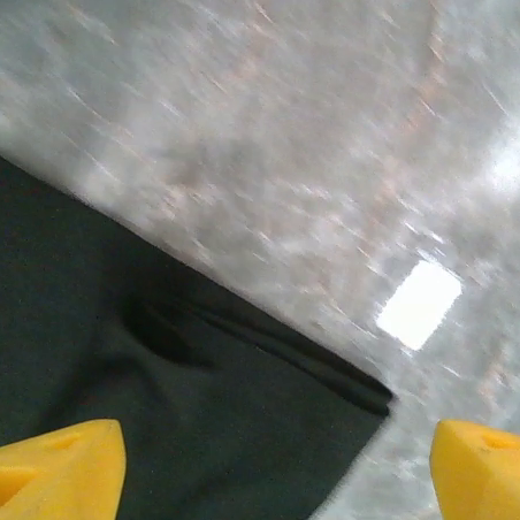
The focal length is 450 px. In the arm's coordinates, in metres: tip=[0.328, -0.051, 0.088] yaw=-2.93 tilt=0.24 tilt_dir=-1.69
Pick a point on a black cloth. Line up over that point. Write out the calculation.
Black cloth: pixel (47, 321)
Where the gripper would land: (261, 323)
Error right in the picture ≈ -0.075 m
Error up in the picture ≈ 0.004 m
Picture right, in the arm's axes = (cos(yaw), sin(yaw)) = (cos(-2.93), sin(-2.93)) = (-0.978, -0.210)
Picture up, in the arm's axes = (-sin(yaw), cos(yaw)) = (0.210, -0.978)
Move = error right × picture right + error up × picture up = -0.075 × (-0.978, -0.210) + 0.004 × (0.210, -0.978) = (0.074, 0.012) m
New position = tip + move = (0.328, -0.051) + (0.074, 0.012) = (0.402, -0.039) m
Length of the move = √(0.074² + 0.012²) = 0.075 m
Already lined up (within 0.02 m)? 0.075 ≥ 0.02, so no
